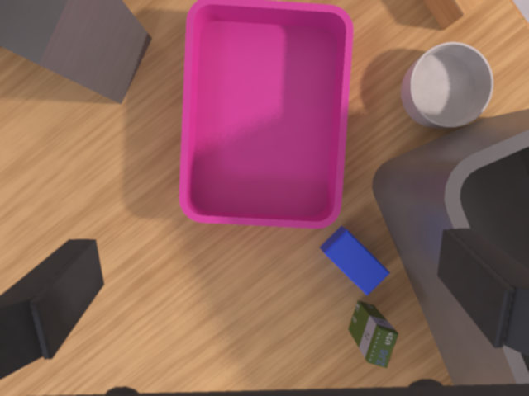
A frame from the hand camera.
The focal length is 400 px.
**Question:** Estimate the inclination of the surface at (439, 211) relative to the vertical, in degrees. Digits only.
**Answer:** 0

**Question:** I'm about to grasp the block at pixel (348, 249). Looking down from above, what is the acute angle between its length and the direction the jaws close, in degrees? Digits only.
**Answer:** 46

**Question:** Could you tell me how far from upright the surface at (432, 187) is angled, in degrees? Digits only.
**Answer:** 0

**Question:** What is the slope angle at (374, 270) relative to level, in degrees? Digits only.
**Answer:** 0

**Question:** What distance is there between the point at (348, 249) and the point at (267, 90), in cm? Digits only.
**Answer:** 15

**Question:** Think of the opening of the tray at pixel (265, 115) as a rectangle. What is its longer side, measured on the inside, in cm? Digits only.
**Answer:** 16

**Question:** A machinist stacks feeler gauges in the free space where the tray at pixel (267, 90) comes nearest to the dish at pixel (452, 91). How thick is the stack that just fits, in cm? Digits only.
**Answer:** 5

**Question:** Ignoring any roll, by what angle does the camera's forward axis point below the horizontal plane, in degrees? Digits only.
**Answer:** 86

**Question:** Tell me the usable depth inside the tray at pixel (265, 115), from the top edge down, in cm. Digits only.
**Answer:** 3

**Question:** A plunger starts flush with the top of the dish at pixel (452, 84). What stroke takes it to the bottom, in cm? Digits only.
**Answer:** 2

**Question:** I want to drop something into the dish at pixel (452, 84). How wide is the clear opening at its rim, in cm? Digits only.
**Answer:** 6

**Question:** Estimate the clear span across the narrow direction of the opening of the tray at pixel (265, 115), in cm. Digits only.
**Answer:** 12

